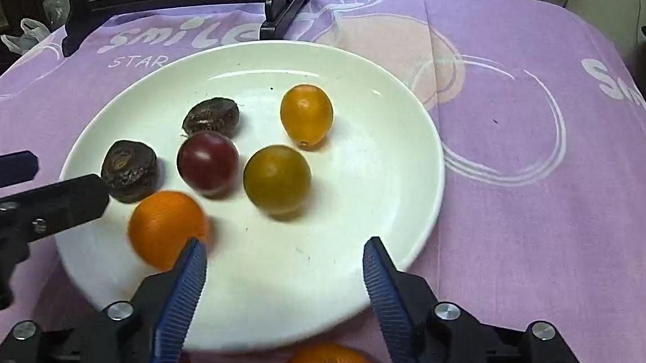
- Can you estimate how wide the green-orange tomato near (277, 179) actually is? (in cm) Number only.
= 3.6
- To pick up the yellow tomato near (307, 115), how wide is it across? (in cm) Number only.
= 3.6
- closest to cam between the yellow tomato near (307, 115) and the white plate?
= white plate
- what depth is the purple cloth at
(in cm) Number only.
= 17.0
- Straight-line distance, the dark red tomato near (208, 164) to the blurred orange fruit near (167, 228)? (in cm) Number only.
= 5.0
